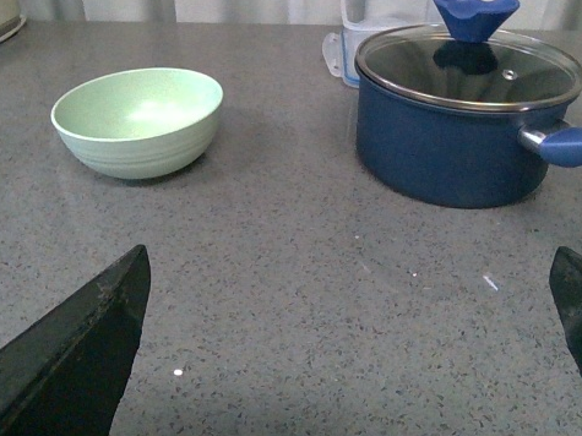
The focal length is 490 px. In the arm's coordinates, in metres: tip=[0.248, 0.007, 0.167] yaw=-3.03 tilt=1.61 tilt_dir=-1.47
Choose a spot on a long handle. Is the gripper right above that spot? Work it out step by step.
Long handle: pixel (565, 146)
Going straight down, the gripper lands: below the picture
Error right in the picture ≈ 0.153 m
Error up in the picture ≈ 0.186 m
Picture right, in the arm's axes = (cos(yaw), sin(yaw)) = (cos(-3.03), sin(-3.03)) = (-0.994, -0.111)
Picture up, in the arm's axes = (-sin(yaw), cos(yaw)) = (0.111, -0.994)
Move = error right · picture right + error up · picture up = 0.153 · (-0.994, -0.111) + 0.186 · (0.111, -0.994) = (-0.131, -0.202) m
Target = tip + move = (0.248, 0.007) + (-0.131, -0.202) = (0.117, -0.195) m
Length of the move = √((-0.131)² + (-0.202)²) = 0.241 m
Lined up (within 0.02 m)? 0.241 ≥ 0.02, so no
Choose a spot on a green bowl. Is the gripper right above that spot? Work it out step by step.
Green bowl: pixel (135, 124)
Going straight down, the gripper lands: below the picture
Error right in the picture ≈ -0.163 m
Error up in the picture ≈ 0.329 m
Picture right, in the arm's axes = (cos(yaw), sin(yaw)) = (cos(-3.03), sin(-3.03)) = (-0.994, -0.111)
Picture up, in the arm's axes = (-sin(yaw), cos(yaw)) = (0.111, -0.994)
Move = error right · picture right + error up · picture up = -0.163 · (-0.994, -0.111) + 0.329 · (0.111, -0.994) = (0.199, -0.309) m
Target = tip + move = (0.248, 0.007) + (0.199, -0.309) = (0.447, -0.302) m
Length of the move = √(0.199² + (-0.309)²) = 0.368 m
Lined up (within 0.02 m)? 0.368 ≥ 0.02, so no
